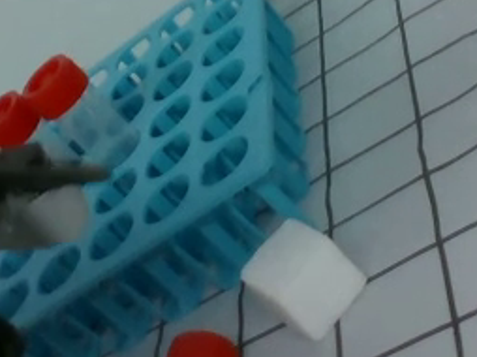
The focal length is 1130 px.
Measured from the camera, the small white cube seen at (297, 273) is 40.4 cm away.
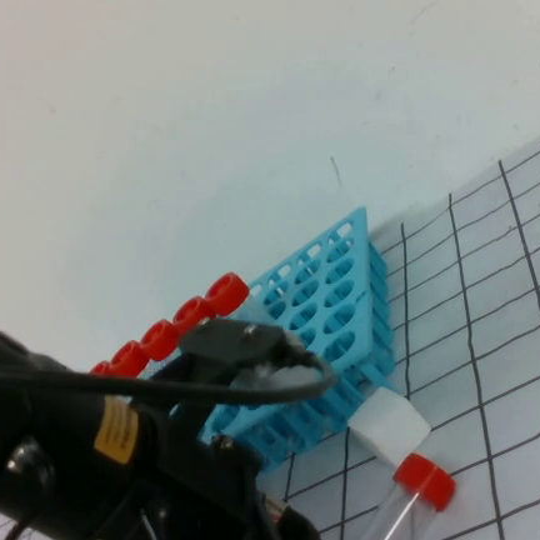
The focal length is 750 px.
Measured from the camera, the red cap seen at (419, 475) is 37.0 cm away.
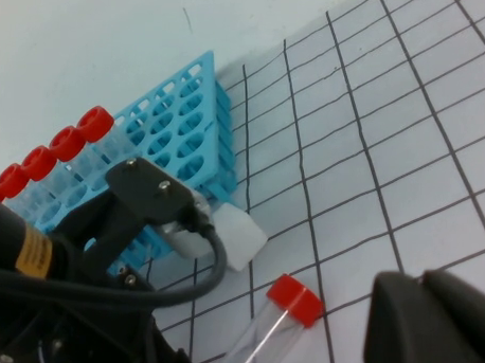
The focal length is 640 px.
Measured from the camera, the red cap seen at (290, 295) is 34.3 cm away.
